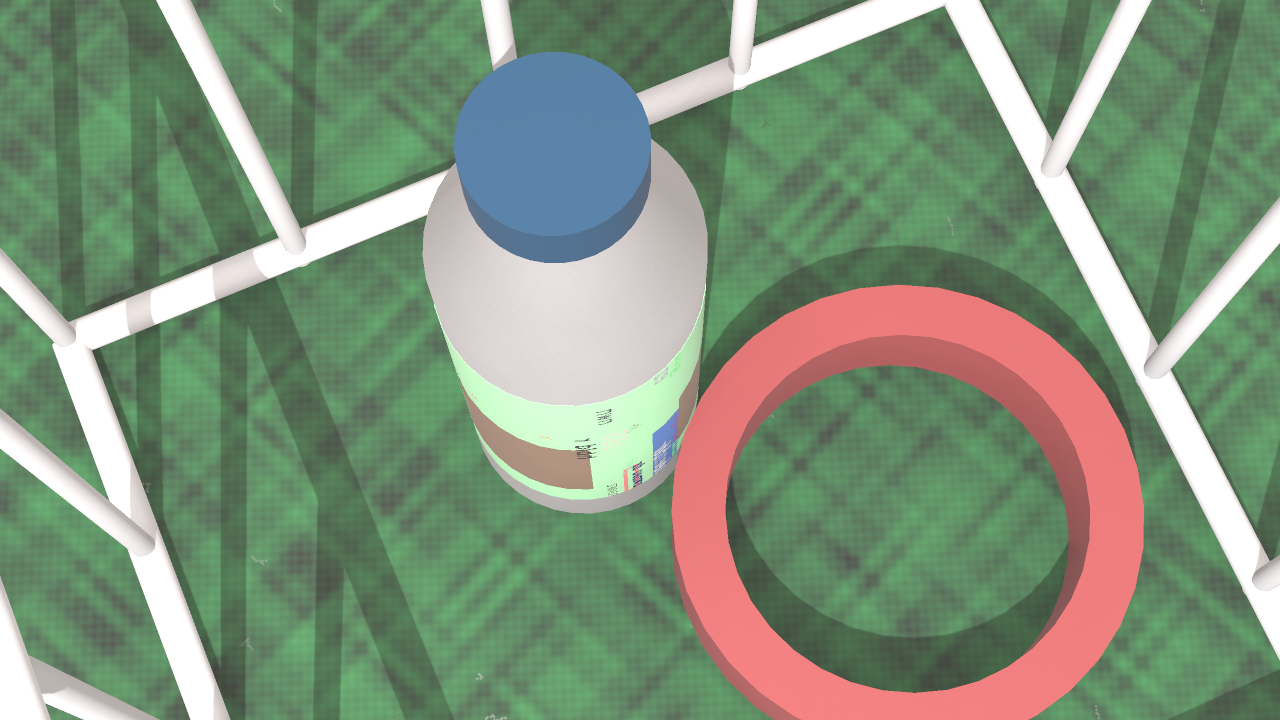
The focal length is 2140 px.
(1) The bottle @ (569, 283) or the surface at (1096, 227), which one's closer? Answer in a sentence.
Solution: The bottle @ (569, 283) is the nearer one.
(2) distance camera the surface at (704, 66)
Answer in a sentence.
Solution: Its depth is about 49.3 cm.
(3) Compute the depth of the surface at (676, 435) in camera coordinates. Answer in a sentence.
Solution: The depth is 44.4 cm.
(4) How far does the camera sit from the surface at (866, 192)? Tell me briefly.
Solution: Looks like 49.2 cm.
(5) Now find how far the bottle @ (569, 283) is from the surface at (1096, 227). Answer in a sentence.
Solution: It comes to 17.9 cm.
